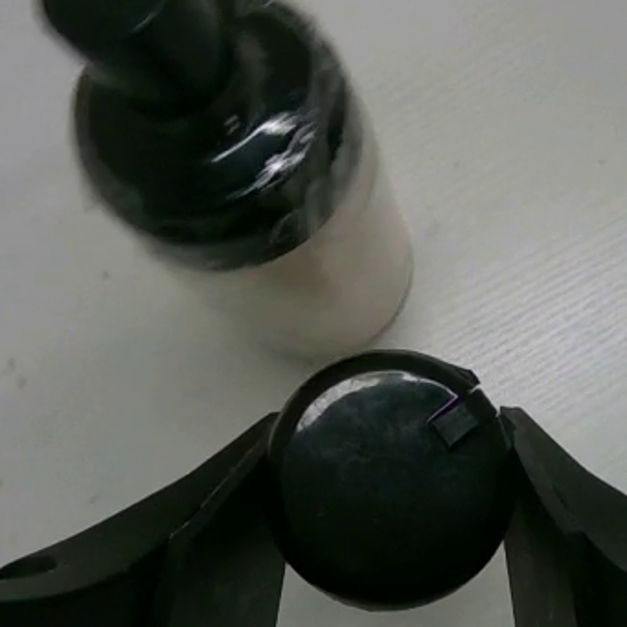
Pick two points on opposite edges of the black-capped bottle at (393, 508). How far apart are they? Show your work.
Real size ≈ 4.1 cm
Edge pixels: (389, 351), (396, 608)
Apparent size = √((396 - 389)² + (608 - 351)²) = 257 px
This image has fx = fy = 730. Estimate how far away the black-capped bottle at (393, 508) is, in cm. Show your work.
Distance from the camera = focal length × real size / apparent size = 730 × 4.1 / 257 = 11.6 cm
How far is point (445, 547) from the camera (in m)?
0.112
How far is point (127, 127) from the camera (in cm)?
13.1
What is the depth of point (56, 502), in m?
0.240
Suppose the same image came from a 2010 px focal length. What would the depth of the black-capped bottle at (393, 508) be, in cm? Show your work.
Distance from the camera = focal length × real size / apparent size = 2010 × 4.1 / 257 = 32.1 cm
